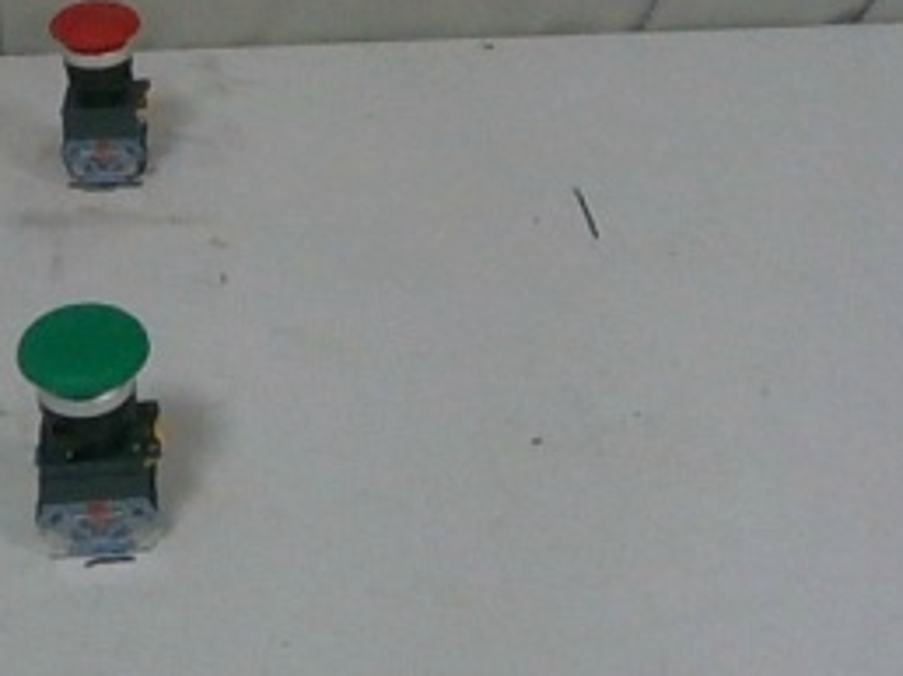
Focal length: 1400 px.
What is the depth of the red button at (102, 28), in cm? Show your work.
Real size ≈ 3.7 cm
Opposite edges: (50, 28), (138, 28)
Apparent size = 138 − 50 = 88 px
Distance = focal length × real size / apparent size = 1400 × 3.7 / 88 = 58.9 cm
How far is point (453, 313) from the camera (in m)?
0.537
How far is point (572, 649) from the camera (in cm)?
40.5
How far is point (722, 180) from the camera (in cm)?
61.2
